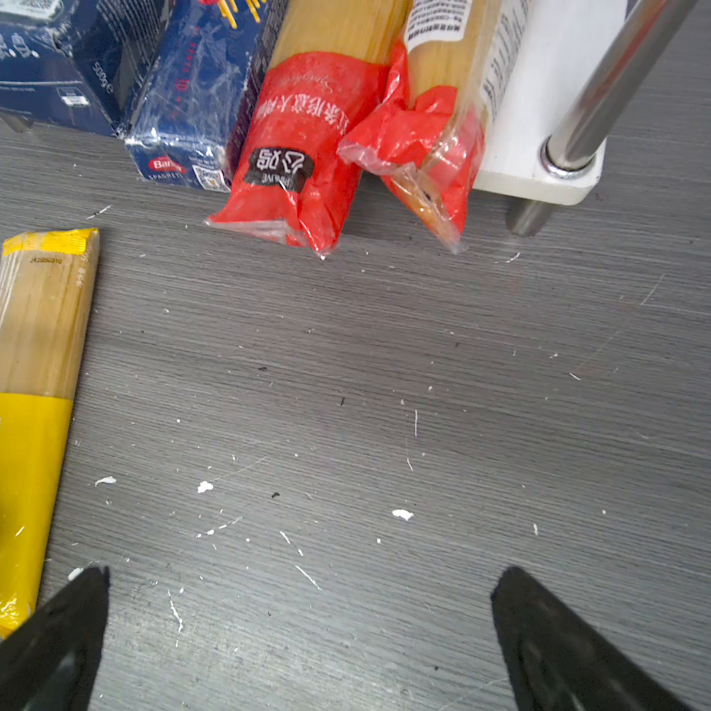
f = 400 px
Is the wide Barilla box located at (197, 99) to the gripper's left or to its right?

left

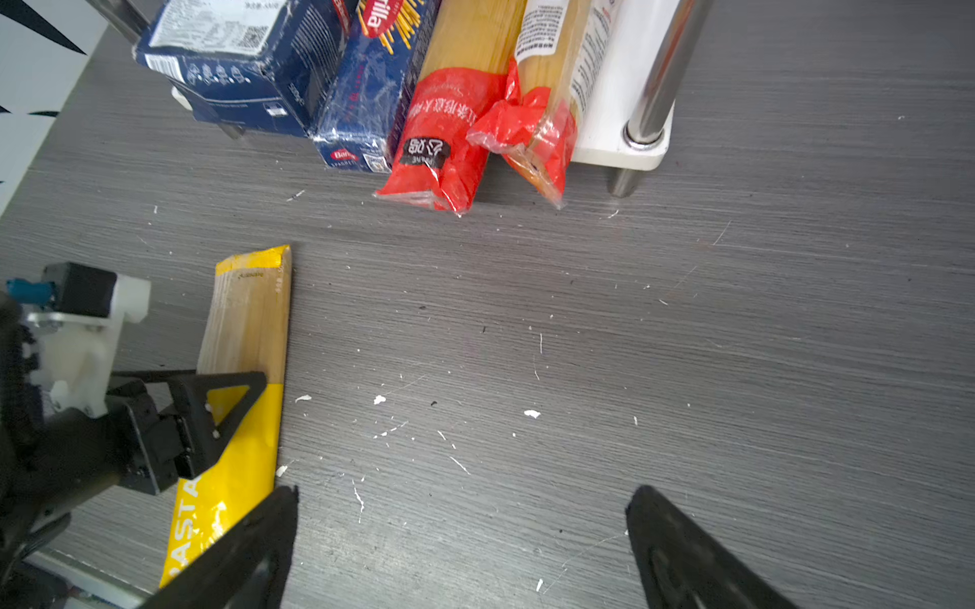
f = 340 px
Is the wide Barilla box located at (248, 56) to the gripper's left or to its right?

left

